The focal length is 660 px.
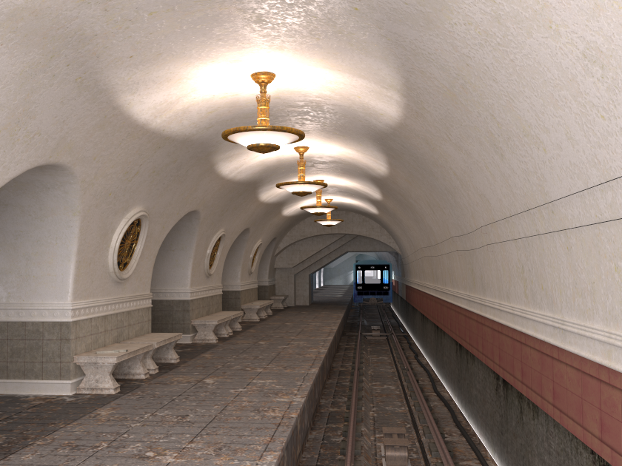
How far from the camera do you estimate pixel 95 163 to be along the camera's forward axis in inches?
317

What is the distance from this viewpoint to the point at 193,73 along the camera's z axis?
24.5 ft

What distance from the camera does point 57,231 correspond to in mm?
8572

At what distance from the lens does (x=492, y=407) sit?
9.35m

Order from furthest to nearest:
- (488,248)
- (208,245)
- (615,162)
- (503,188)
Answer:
1. (208,245)
2. (488,248)
3. (503,188)
4. (615,162)

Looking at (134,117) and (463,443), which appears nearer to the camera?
(134,117)

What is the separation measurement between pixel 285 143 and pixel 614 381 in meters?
4.61

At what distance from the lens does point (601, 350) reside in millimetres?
4704

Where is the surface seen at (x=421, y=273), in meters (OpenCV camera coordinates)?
(3.23, 1.18, 19.26)

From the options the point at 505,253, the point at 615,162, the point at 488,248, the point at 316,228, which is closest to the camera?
the point at 615,162

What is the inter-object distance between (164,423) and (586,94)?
5.33 meters

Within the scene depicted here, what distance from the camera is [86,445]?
613 centimetres

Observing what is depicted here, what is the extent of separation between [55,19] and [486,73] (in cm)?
341

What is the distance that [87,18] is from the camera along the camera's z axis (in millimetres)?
5431

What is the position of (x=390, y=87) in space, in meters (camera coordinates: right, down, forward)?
(0.86, -1.58, 7.16)

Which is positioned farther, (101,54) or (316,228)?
(316,228)

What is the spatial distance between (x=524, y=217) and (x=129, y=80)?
4.26 m

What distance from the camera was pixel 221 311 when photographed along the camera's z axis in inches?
701

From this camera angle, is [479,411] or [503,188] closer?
[503,188]

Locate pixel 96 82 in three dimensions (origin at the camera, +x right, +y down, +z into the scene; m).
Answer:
(-2.16, -1.52, 6.56)

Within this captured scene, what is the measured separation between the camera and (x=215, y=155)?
446 inches

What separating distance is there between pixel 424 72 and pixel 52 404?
5.90 meters

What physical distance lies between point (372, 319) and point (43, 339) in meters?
28.3
